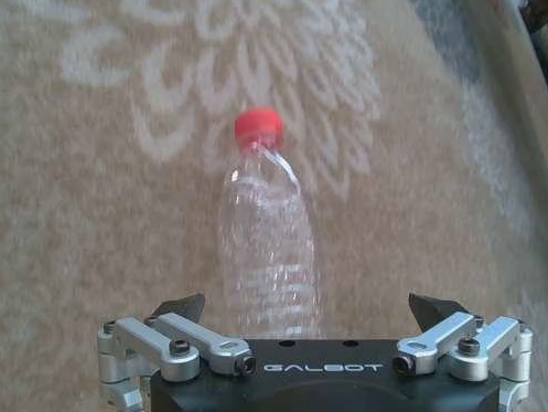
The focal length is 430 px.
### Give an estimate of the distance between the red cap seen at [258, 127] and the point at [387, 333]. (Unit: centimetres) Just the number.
22.4

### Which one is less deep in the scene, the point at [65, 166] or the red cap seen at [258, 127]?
point at [65, 166]

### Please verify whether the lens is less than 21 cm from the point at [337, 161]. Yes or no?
No.

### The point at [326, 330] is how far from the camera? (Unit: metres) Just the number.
0.328

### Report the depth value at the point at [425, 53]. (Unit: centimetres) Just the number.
70.0

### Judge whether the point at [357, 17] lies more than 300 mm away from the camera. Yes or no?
Yes.

